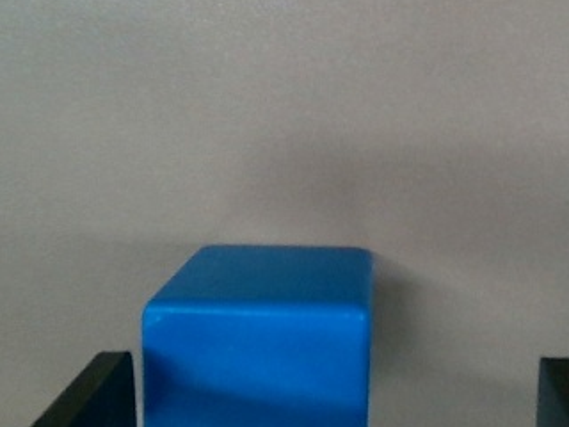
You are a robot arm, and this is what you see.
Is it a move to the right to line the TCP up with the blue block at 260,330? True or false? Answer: False
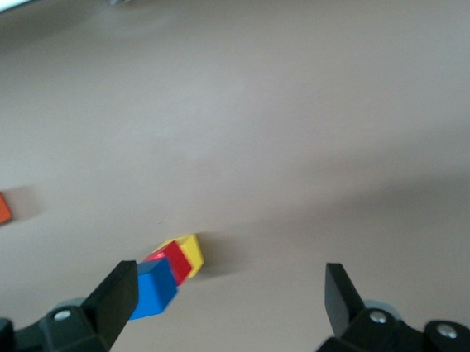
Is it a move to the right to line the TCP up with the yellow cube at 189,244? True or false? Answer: False
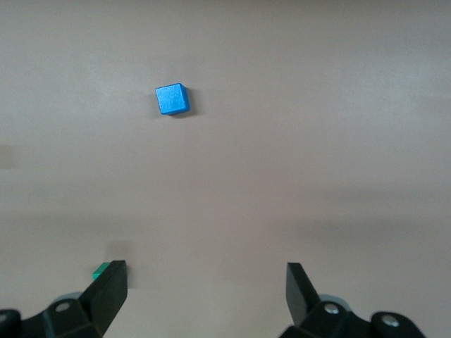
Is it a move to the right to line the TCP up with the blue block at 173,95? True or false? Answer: False
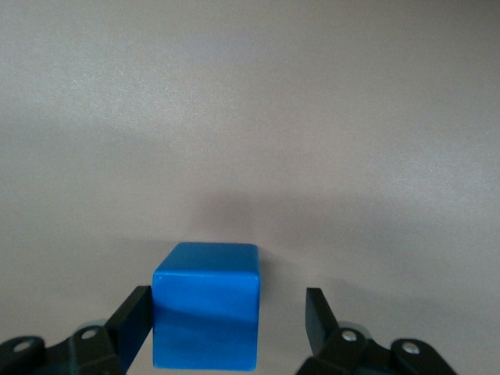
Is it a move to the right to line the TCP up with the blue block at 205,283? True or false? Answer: False
